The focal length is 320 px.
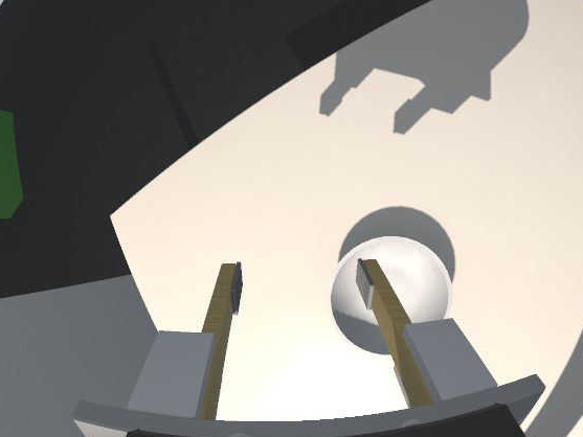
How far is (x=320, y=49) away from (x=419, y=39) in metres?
1.04

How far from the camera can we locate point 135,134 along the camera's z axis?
1.39 meters

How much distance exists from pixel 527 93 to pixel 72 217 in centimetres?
195.8

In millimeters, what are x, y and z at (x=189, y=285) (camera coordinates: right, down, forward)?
(-92, 62, 281)

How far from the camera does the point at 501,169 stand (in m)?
0.20

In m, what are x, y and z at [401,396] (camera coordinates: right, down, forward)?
(0.089, 0.145, 0.227)

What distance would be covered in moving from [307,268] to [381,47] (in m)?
0.19

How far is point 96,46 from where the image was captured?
152.0cm

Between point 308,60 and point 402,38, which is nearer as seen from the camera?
point 402,38

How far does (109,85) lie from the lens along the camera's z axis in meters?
1.47

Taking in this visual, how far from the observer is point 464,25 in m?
0.21

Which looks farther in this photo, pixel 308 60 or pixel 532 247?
pixel 308 60

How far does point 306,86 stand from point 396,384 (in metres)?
0.25

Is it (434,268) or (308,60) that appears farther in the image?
(308,60)

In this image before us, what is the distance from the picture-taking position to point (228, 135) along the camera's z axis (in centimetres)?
26.9

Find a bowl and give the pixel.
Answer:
(408, 281)

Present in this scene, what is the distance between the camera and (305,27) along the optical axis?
1.15 m

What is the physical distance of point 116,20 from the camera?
147.7cm
